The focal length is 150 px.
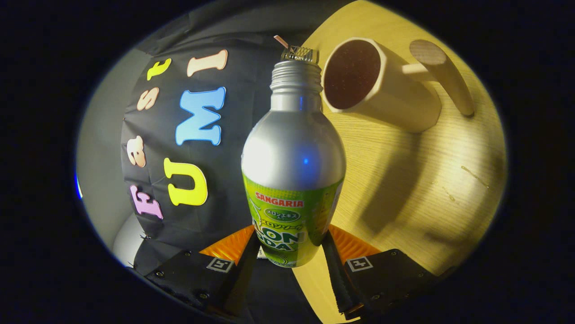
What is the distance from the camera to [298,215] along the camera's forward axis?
3.07 inches

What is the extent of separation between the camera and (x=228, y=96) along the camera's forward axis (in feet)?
2.078

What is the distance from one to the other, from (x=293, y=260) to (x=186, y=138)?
83.8cm

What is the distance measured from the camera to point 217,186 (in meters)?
0.737

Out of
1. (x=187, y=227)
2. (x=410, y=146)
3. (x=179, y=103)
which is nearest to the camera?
(x=410, y=146)

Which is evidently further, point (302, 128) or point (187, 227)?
point (187, 227)

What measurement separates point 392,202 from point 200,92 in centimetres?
94.7

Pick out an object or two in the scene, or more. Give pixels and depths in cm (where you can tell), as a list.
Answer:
- orange ribbed coaster (231, 245): 9.6 cm
- table (417, 189)
- cup (377, 85)
- handle (442, 74)
- bottle (294, 166): 6.6 cm

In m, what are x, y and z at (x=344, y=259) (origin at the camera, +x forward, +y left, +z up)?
(0.076, -0.035, -0.071)

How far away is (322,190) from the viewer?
0.238ft

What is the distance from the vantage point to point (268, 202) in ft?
0.250

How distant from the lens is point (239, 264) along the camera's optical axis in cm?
7.3

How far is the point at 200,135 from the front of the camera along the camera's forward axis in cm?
65.7

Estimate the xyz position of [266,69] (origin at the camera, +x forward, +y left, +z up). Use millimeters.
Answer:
(624, 138, 614)

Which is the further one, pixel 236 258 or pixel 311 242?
pixel 311 242

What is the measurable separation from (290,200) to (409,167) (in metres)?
0.189

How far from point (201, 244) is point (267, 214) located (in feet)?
3.796

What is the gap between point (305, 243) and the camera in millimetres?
99
